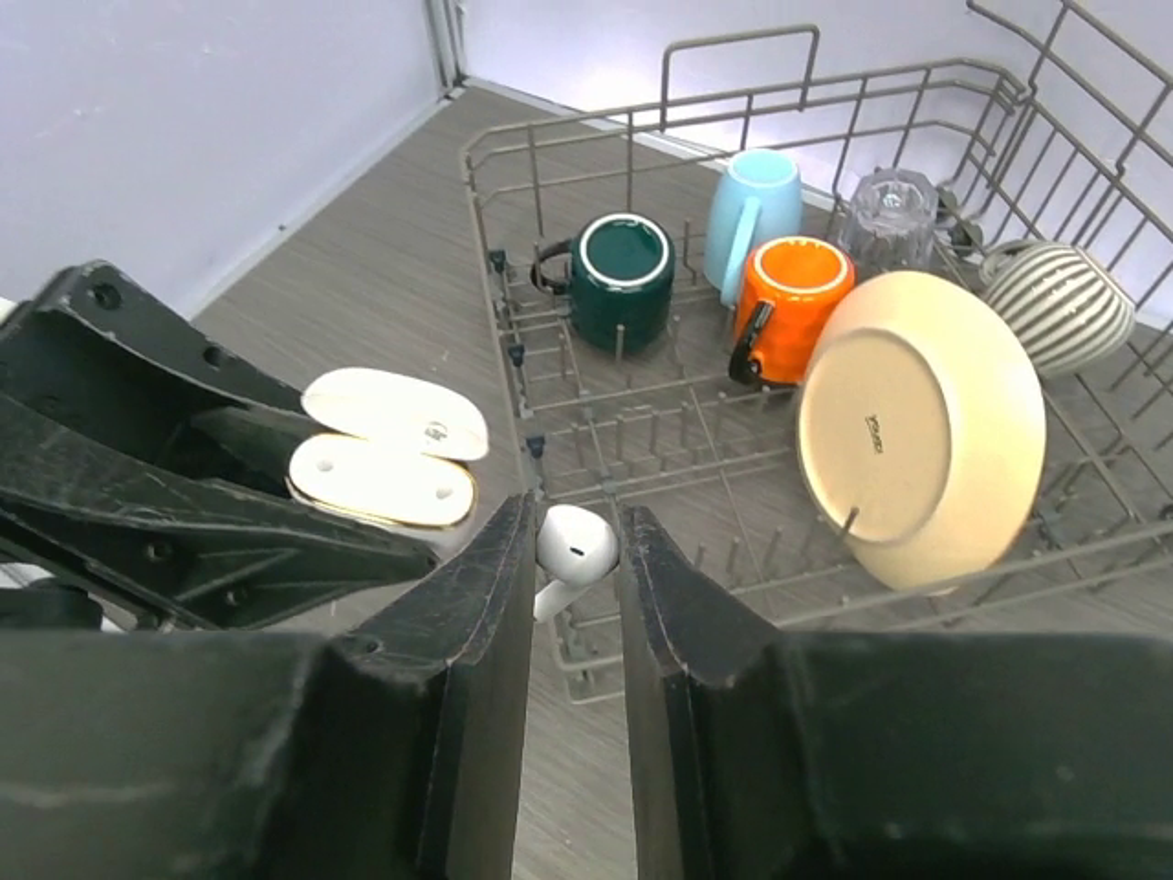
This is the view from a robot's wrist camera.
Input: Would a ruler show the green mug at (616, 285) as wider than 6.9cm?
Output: yes
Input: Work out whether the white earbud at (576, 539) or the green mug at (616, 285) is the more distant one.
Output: The green mug, by depth.
